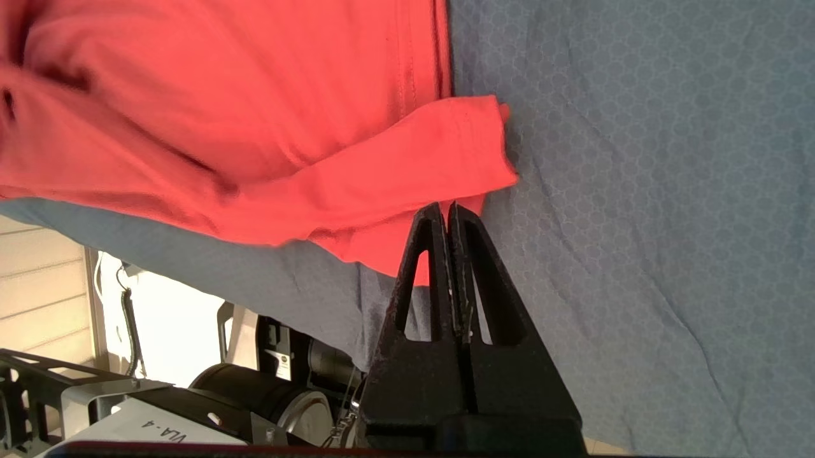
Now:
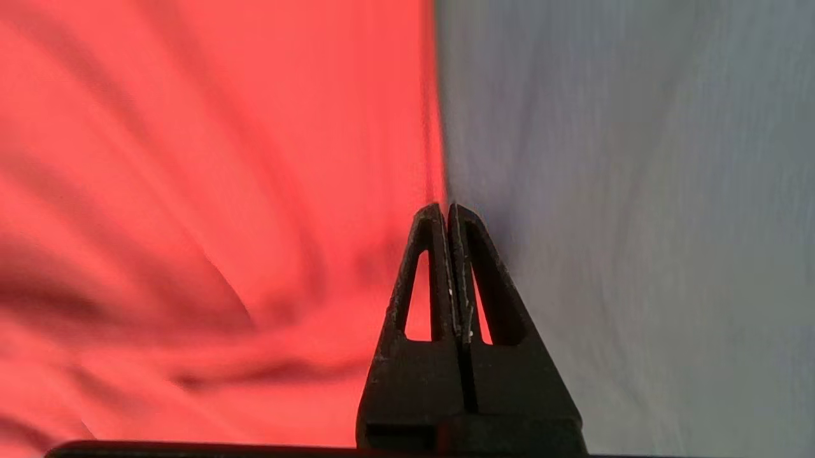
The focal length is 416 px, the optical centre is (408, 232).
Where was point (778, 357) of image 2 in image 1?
[741, 98]
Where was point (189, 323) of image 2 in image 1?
[271, 79]
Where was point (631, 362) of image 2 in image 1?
[592, 104]
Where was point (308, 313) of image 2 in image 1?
[344, 65]
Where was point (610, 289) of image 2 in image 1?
[570, 32]
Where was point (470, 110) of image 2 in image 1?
out of view
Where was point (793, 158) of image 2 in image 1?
out of view
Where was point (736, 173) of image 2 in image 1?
out of view
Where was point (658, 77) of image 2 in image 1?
out of view
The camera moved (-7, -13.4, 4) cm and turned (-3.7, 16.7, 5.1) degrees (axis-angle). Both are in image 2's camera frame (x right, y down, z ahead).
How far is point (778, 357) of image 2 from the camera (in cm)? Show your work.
In image 1: (741, 98)
Lens distortion: small
With the camera's turn undone = (741, 98) rotated by (3.7, -16.7, -5.1) degrees = (569, 71)
Disparity in y = 71 - 357 = -286 px
Pixels from centre = 71 - 232 = -161 px
Depth = (focal length × move down - pixels from centre × move ahead) / disparity = (416 × (-13.4) - (-161) × 4) / (-286) = (-5574.4 - (-644)) / (-286) = -4930.4 / (-286) = 17.2 cm
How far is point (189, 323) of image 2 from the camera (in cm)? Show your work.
In image 1: (271, 79)
Lens distortion: small
With the camera's turn undone = (271, 79) rotated by (3.7, -16.7, -5.1) degrees = (93, 40)
Disparity in y = 40 - 323 = -283 px
Pixels from centre = 40 - 232 = -192 px
Depth = (focal length × move down - pixels from centre × move ahead) / disparity = (416 × (-13.4) - (-192) × 4) / (-283) = (-5574.4 - (-768)) / (-283) = -4806.4 / (-283) = 17.0 cm
